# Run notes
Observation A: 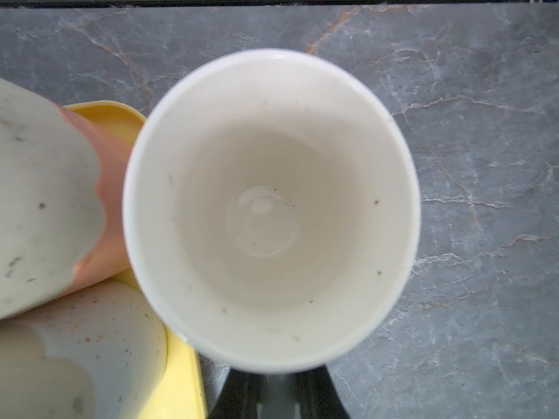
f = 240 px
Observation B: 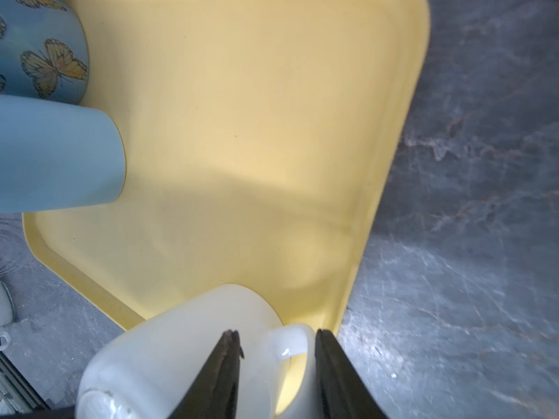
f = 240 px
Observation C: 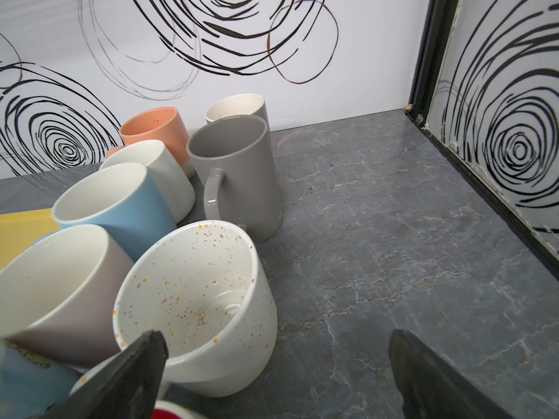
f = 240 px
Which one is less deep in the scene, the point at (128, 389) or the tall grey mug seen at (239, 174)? It looks like the point at (128, 389) is nearer.
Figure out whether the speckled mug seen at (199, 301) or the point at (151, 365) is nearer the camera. Should be the point at (151, 365).
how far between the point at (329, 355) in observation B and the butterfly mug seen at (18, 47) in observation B They're about 26.9 cm apart.
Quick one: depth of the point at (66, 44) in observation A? Depth: 15.7 cm.
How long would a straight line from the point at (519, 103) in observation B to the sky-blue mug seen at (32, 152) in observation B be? Somewhere around 27.0 cm.
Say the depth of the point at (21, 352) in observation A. That's 8.2 cm.
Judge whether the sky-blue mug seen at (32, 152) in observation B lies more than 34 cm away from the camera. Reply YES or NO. NO.
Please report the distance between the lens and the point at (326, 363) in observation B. Somewhere near 7.5 cm.
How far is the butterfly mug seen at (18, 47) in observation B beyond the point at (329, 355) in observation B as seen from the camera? The butterfly mug seen at (18, 47) in observation B sits 8.9 cm further back.
